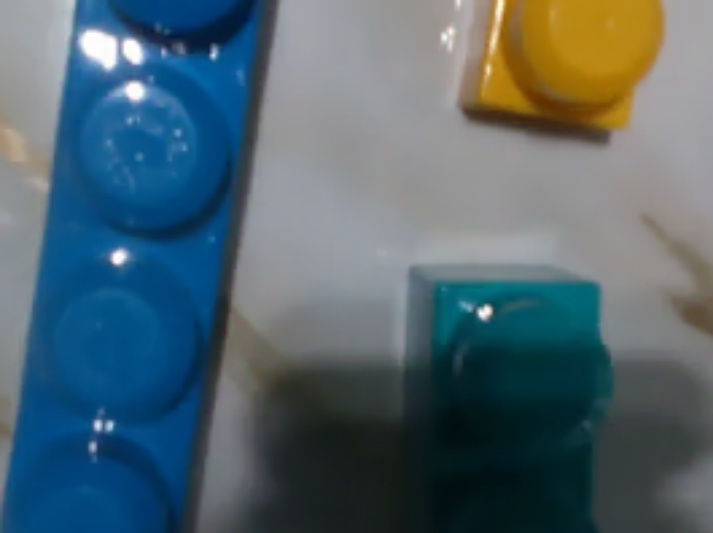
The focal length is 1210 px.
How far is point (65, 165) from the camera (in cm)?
20.8
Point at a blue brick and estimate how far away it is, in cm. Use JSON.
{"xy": [168, 55], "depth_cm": 20.6}
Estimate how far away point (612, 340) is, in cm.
26.5
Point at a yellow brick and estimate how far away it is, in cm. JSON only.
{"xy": [574, 22], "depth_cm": 21.7}
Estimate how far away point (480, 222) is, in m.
0.258
